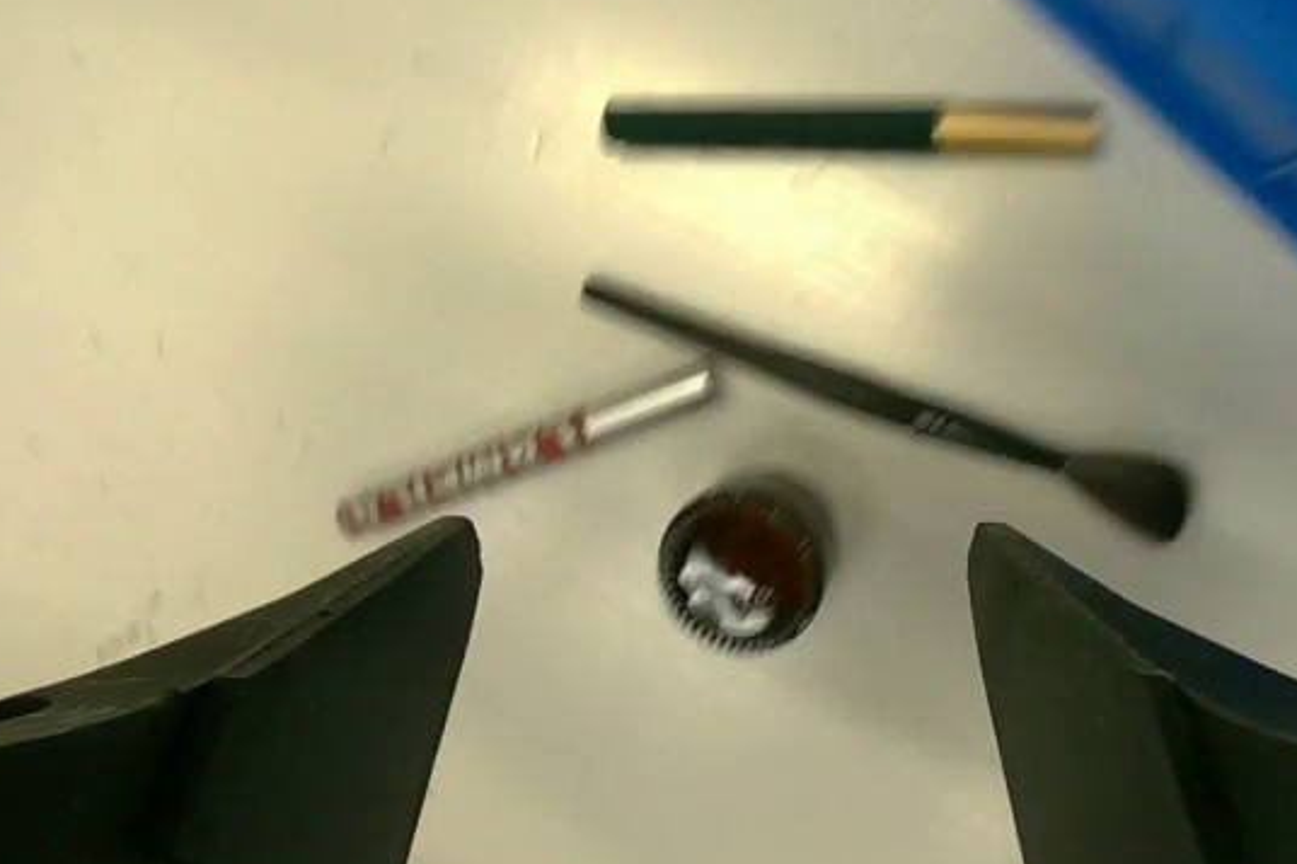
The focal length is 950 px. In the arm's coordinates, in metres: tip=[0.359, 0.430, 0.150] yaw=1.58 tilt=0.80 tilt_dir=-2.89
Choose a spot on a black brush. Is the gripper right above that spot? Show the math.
Black brush: pixel (1148, 492)
Going straight down, the gripper lands at: (844, 444)
Error right in the image ≈ 0.080 m
Error up in the image ≈ -0.008 m
Image right, in the arm's axes = (cos(yaw), sin(yaw)) = (cos(1.58), sin(1.58)) = (-0.009, 1.000)
Image up, in the arm's axes = (-sin(yaw), cos(yaw)) = (-1.000, -0.009)
Move = error right × image right + error up × image up = 0.080 × (-0.009, 1.000) + (-0.008) × (-1.000, -0.009) = (0.007, 0.080) m
Target = tip + move = (0.359, 0.430) + (0.007, 0.080) = (0.366, 0.510) m
Length of the move = √(0.007² + 0.080²) = 0.080 m
Lined up (within 0.02 m)? 0.080 ≥ 0.02, so no
